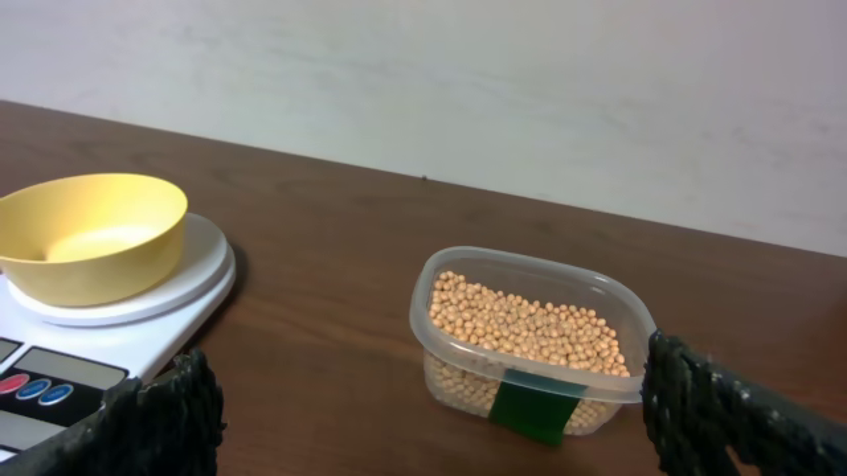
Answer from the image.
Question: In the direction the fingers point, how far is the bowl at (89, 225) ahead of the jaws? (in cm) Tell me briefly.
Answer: Around 22.7 centimeters to go.

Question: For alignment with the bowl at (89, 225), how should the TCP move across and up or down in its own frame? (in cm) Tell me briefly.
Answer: It's 25.5 centimeters to the left and 5.7 centimeters down.

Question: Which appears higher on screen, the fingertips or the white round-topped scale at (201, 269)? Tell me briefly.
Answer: In the shot, the white round-topped scale at (201, 269) appears higher than the fingertips.

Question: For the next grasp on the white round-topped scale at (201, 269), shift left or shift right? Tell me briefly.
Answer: Should be left.

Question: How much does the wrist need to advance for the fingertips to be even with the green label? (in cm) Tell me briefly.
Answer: About 12.4 centimeters along the axis.

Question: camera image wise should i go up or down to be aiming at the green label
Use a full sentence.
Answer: It has to go down to point at the green label.

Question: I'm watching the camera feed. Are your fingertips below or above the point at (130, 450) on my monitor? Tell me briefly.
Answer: In the image, the fingertips are above the point at (130, 450).

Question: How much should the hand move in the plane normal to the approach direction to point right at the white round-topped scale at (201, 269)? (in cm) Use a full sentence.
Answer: Move the gripper 16.7 centimeters to the left and 8.7 centimeters down.

